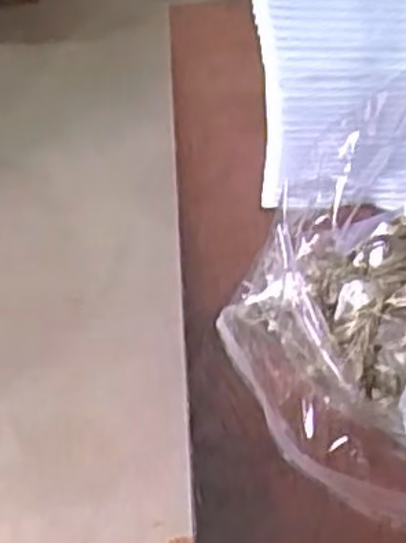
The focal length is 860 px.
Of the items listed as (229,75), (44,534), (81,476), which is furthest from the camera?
(81,476)

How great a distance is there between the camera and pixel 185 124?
683 millimetres

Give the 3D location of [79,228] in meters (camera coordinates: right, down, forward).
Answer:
(-0.241, -0.084, 1.727)

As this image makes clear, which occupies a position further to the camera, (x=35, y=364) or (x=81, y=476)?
(x=35, y=364)

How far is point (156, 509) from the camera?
1.20 m

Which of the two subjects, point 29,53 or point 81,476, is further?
point 29,53

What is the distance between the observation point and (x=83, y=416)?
4.588 feet

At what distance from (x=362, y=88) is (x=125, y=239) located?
118.5 centimetres

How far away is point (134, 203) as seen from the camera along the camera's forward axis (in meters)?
1.62

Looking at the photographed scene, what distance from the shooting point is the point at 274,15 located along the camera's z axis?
44.6cm

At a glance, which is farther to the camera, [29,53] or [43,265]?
[29,53]

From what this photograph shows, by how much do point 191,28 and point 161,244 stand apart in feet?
2.70

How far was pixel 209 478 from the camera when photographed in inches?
15.45

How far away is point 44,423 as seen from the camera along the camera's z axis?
1403 millimetres

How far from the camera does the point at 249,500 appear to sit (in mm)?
373

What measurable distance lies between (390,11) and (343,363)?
190 millimetres

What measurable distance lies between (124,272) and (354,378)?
4.076ft

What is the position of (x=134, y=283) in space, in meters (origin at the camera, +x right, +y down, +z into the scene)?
(-0.121, 0.022, 1.545)

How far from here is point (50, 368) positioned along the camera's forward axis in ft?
4.86

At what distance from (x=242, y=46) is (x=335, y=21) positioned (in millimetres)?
280

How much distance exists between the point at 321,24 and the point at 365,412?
0.675 ft

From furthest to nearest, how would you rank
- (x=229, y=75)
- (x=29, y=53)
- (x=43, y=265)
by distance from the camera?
1. (x=29, y=53)
2. (x=43, y=265)
3. (x=229, y=75)

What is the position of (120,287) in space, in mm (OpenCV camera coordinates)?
(-146, 29, 1555)
